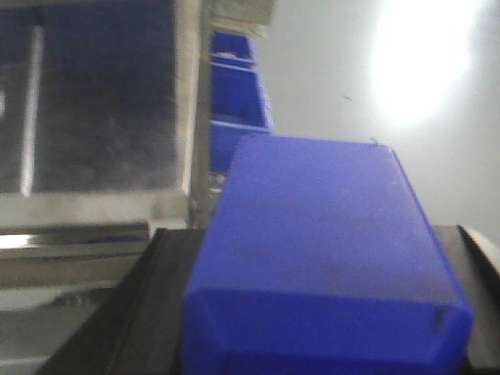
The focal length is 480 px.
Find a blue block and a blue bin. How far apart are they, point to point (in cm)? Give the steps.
Blue block: pixel (323, 280), depth ~ 7.1 cm
Blue bin: pixel (240, 114), depth ~ 156.4 cm
Offset across the image ~ 24.6 cm
Depth offset = 156.4 - 7.1 = 149.3 cm
Total distance = sqrt(offset across the image**2 + depth offset**2) = sqrt(24.6**2 + 149.3**2) = 151.3 cm
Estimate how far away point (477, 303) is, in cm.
8.8
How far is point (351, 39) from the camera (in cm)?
284.4
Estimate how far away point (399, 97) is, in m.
2.296
